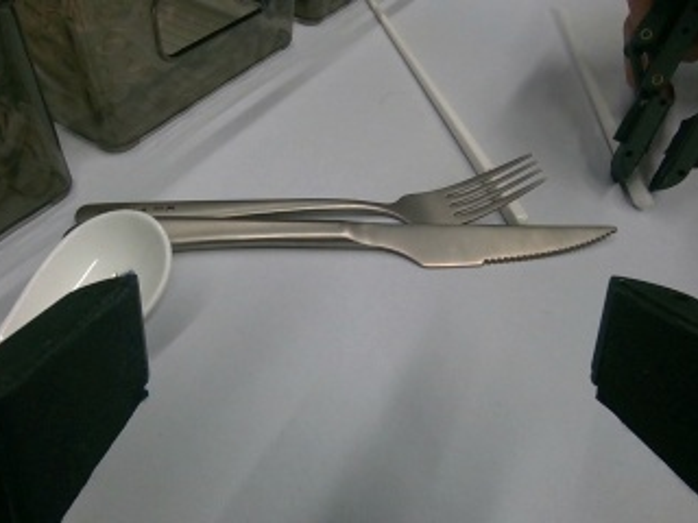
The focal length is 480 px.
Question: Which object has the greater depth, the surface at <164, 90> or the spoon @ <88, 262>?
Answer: surface at <164, 90>

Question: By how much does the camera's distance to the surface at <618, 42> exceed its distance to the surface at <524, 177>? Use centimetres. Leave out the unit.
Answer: 12.7

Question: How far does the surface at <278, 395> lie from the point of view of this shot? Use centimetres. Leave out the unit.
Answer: 15.2

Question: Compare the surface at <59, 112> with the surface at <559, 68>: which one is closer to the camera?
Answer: surface at <59, 112>

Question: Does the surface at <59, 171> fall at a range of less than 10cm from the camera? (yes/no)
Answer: No.

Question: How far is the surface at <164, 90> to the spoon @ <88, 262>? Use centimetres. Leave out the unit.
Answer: 9.7

